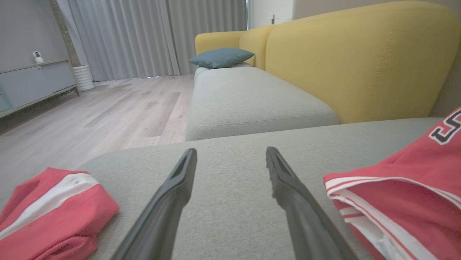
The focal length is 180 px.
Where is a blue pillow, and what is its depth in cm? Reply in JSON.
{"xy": [224, 57], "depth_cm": 157.8}
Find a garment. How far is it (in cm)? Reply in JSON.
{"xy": [59, 208], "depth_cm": 21.0}
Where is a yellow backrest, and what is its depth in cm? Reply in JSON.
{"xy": [367, 55], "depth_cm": 53.8}
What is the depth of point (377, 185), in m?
0.173
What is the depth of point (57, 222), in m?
0.192
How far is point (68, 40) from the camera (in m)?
2.421
